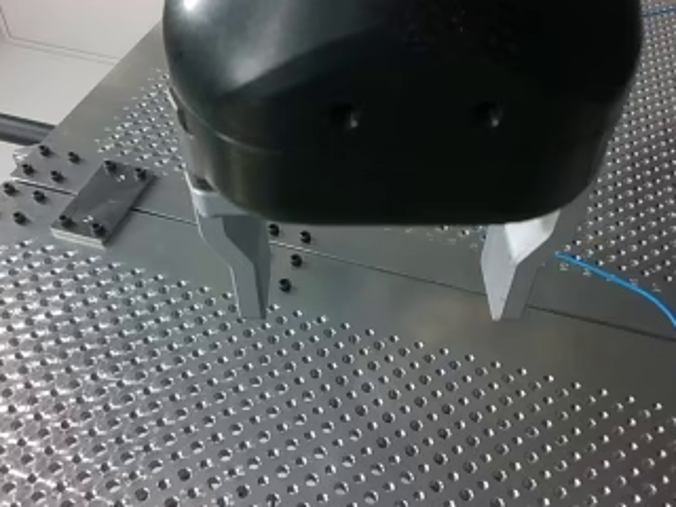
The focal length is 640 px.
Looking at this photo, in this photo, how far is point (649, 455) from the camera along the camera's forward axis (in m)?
0.449

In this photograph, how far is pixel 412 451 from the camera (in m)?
0.438

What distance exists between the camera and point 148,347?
48.0 centimetres

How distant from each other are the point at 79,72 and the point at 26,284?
1.589 m

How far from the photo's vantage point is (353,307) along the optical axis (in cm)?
52.2

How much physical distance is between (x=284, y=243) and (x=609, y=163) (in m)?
0.362

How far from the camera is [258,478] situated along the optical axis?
415 mm

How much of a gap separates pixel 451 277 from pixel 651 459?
0.664ft

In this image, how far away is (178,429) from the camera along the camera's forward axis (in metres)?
0.435

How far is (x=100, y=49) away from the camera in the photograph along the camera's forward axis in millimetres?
1936

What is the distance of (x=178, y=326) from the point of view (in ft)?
1.624

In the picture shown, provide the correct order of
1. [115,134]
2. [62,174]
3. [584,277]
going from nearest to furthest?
1. [584,277]
2. [62,174]
3. [115,134]

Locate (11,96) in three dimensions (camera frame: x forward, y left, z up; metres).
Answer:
(1.808, 0.912, 0.439)

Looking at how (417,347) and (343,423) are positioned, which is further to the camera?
(417,347)

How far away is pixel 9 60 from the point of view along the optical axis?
1929mm

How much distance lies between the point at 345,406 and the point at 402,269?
0.146m

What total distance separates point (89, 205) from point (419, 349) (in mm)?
317

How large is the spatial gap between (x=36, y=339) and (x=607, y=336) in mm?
444

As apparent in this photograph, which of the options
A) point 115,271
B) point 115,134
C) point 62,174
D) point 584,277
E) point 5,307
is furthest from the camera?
point 115,134

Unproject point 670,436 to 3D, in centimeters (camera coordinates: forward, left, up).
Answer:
(46.0, -23.9, -13.1)

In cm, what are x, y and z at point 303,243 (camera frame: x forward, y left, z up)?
(56.8, 3.1, 0.8)

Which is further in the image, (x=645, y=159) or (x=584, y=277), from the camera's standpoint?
(x=645, y=159)

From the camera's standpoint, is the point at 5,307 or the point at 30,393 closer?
the point at 30,393
